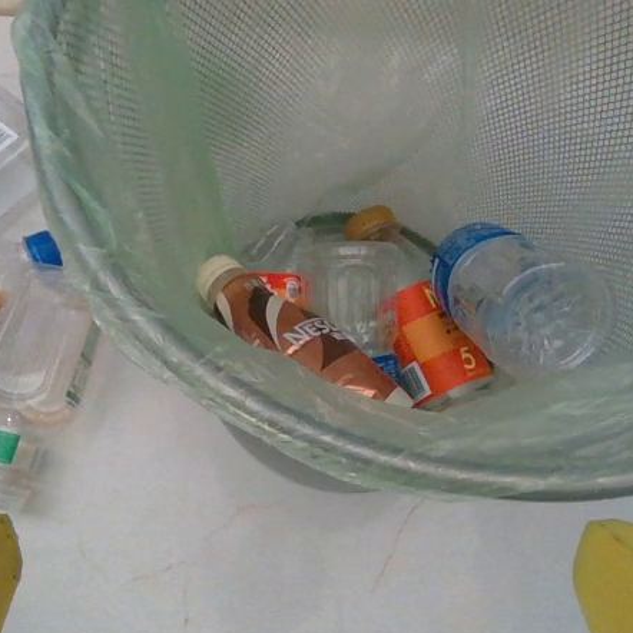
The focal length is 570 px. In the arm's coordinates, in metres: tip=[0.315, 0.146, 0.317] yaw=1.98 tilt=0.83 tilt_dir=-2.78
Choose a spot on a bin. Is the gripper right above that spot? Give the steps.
Bin: at (307, 86)
Where the gripper would land: (269, 554)
Offset right in the picture ≈ 0.013 m
Offset up in the picture ≈ 0.236 m
Picture right, in the arm's axes = (cos(yaw), sin(yaw)) = (cos(1.98), sin(1.98)) = (-0.398, 0.917)
Picture up, in the arm's axes = (-sin(yaw), cos(yaw)) = (-0.917, -0.398)
Move = offset right · picture right + offset up · picture up = 0.013 · (-0.398, 0.917) + 0.236 · (-0.917, -0.398) = (-0.222, -0.082) m
New position = tip + move = (0.315, 0.146) + (-0.222, -0.082) = (0.093, 0.064) m
Length of the move = √((-0.222)² + (-0.082)²) = 0.237 m
Lined up (within 0.02 m)? 0.237 ≥ 0.02, so no
